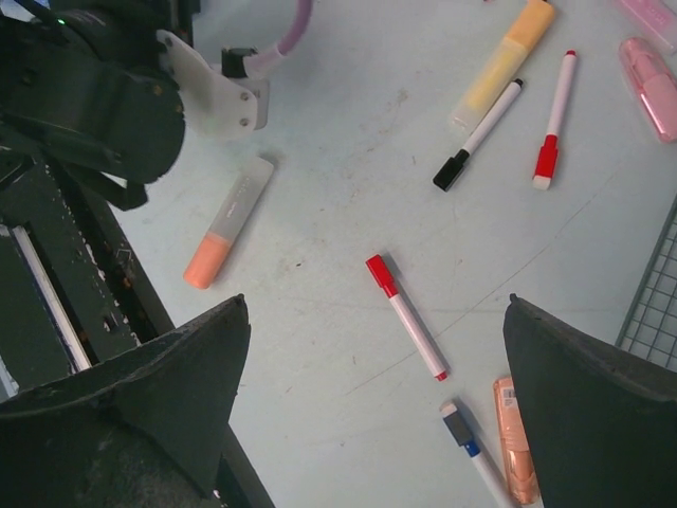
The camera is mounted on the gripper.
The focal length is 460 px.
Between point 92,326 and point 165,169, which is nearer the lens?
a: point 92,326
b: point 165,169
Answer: b
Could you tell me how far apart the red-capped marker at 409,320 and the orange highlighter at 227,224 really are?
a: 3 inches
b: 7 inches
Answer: b
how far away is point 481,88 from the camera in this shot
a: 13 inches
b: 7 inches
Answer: a
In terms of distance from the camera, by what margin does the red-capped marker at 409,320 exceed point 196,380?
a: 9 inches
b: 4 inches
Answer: a
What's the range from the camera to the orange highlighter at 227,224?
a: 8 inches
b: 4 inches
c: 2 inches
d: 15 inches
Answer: d
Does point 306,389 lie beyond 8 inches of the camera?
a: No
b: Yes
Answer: b
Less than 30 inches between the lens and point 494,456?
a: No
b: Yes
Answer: b
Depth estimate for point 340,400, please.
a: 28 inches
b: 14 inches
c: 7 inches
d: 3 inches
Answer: b
